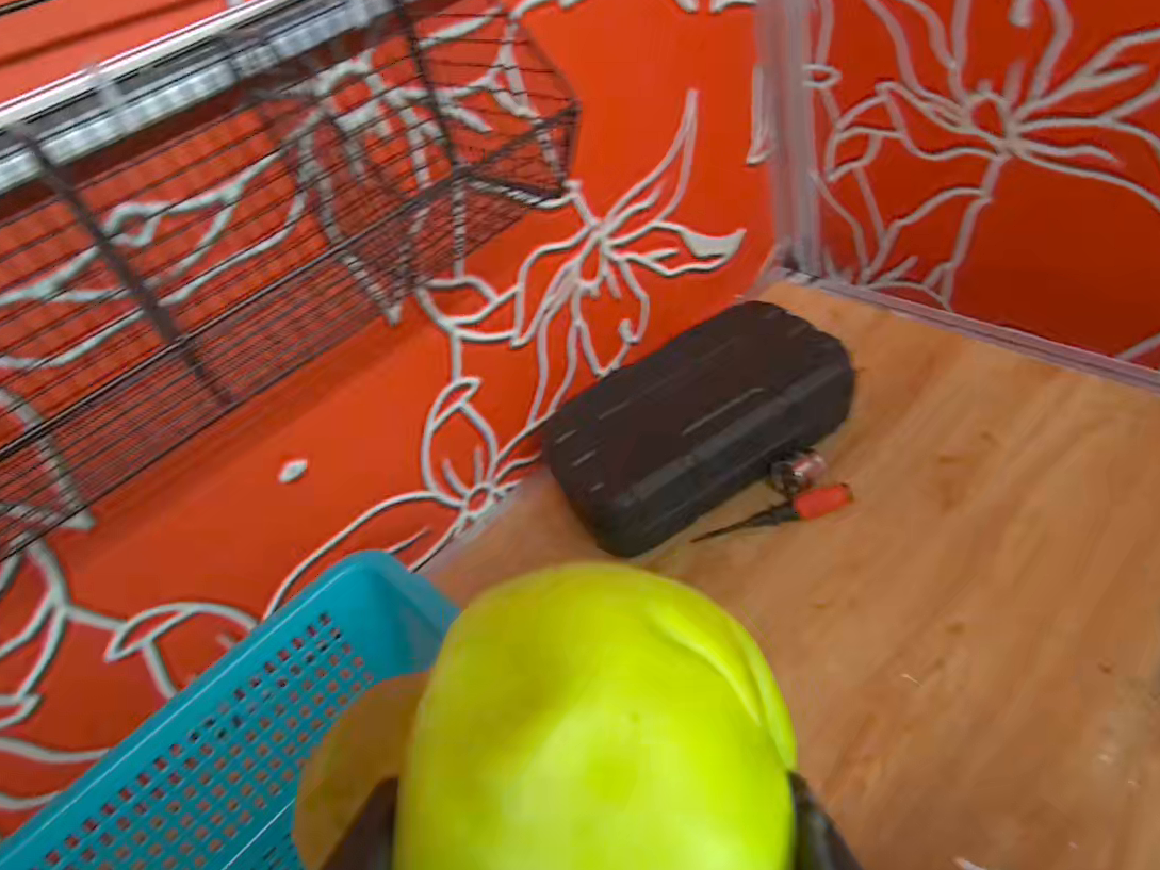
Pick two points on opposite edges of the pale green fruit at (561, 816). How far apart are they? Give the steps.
Actual size ≈ 4.5 cm
Opposite edges: (397, 816), (793, 816)
Size in pixels = 793 - 397 = 396 px
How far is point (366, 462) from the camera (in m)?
0.577
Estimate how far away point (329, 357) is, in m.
0.528
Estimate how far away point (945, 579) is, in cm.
48.2
